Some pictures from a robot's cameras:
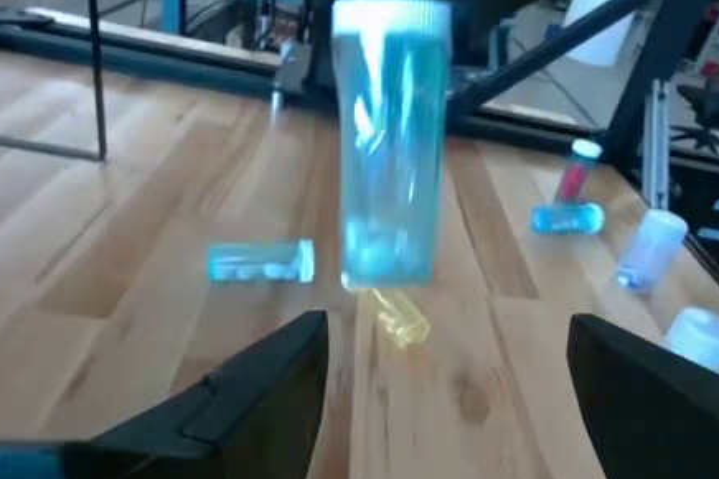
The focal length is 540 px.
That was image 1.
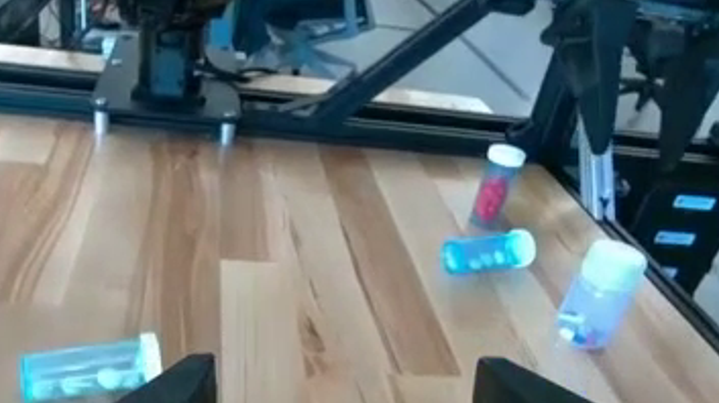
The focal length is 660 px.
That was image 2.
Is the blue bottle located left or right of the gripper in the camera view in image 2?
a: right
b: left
a
